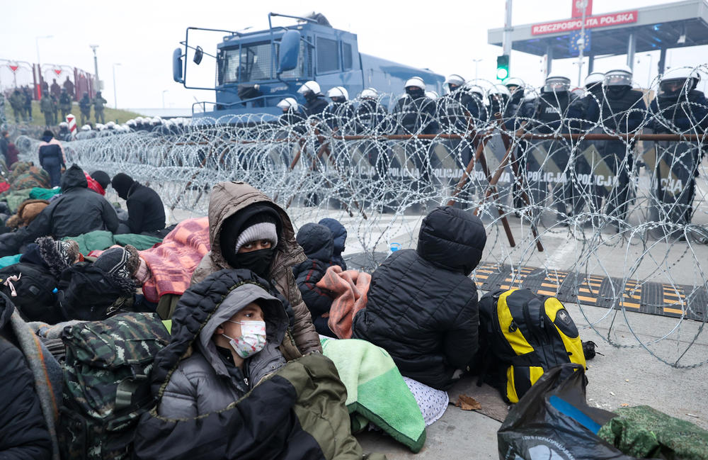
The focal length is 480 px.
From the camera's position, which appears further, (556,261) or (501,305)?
(556,261)

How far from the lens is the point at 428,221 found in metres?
2.74

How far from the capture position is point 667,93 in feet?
22.2

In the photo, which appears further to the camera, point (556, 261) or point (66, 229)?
point (556, 261)

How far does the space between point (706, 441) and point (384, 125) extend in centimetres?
888

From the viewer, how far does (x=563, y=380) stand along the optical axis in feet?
6.69

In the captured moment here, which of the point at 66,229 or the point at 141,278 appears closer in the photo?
the point at 141,278

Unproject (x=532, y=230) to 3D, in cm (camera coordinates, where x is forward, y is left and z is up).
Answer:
(646, -239, -1)

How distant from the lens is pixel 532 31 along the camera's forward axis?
30.9 metres

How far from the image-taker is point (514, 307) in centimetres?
289

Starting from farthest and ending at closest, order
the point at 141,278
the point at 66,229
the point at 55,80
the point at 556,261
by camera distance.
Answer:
the point at 55,80 → the point at 556,261 → the point at 66,229 → the point at 141,278

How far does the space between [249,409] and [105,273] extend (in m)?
1.88

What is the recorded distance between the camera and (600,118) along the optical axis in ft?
15.1

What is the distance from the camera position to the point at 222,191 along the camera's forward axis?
8.90ft

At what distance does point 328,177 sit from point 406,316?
6800 millimetres

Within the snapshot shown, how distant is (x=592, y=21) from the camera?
28.0m

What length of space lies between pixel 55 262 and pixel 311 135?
4.15m

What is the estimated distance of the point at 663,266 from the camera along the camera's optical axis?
19.2 feet

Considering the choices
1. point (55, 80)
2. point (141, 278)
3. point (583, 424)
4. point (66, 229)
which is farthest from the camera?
point (55, 80)

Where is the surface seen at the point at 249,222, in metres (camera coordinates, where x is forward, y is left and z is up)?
(2.58, 0.56, 0.04)

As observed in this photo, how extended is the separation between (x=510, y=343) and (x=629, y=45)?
30.5m

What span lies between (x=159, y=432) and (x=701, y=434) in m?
1.97

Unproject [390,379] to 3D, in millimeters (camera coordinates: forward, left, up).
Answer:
(2625, -198, -811)
